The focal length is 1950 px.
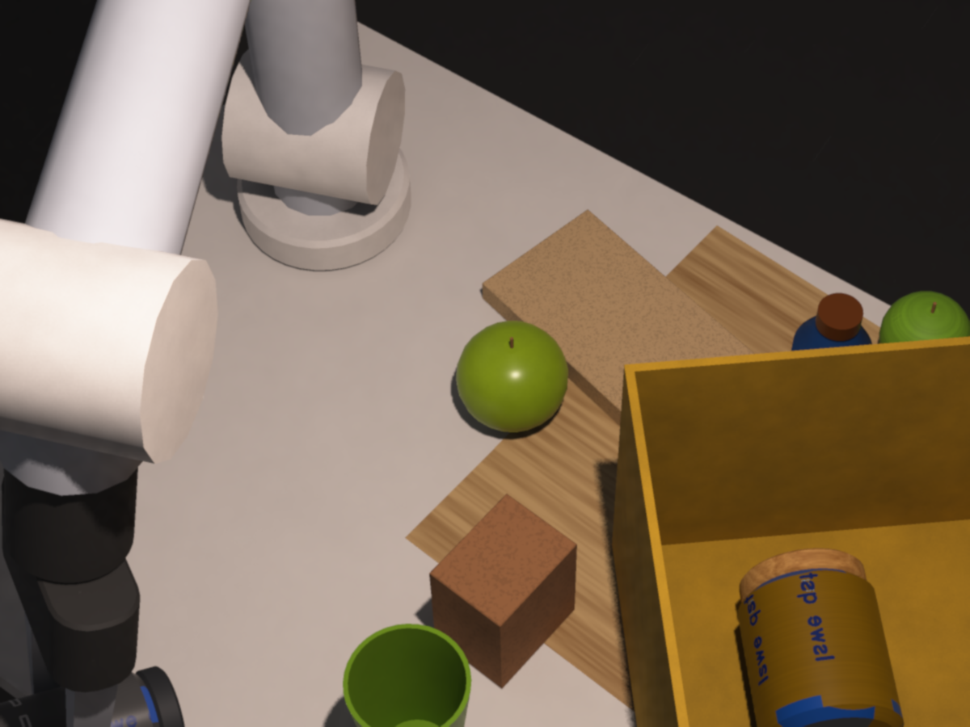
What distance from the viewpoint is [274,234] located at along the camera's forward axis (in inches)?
57.45

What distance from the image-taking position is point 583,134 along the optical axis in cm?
263.0

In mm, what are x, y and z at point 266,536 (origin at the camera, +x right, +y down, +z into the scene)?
(-151, 120, 1351)

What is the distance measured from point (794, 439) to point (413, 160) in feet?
1.466

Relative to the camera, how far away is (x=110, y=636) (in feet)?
3.317

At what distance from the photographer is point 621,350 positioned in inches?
55.42

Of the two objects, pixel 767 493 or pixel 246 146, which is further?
pixel 246 146

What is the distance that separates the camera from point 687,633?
1.299m

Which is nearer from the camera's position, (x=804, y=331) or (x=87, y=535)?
(x=87, y=535)

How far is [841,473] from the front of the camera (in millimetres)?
1277

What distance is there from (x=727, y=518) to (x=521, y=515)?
0.154 metres

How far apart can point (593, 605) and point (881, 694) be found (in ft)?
0.707

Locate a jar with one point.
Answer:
[816, 643]

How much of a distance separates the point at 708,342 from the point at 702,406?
0.724ft

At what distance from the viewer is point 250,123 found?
139.7cm

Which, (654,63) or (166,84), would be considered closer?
(166,84)

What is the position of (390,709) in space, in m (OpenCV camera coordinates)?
(-0.061, 0.221, 1.247)

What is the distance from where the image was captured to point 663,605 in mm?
1070
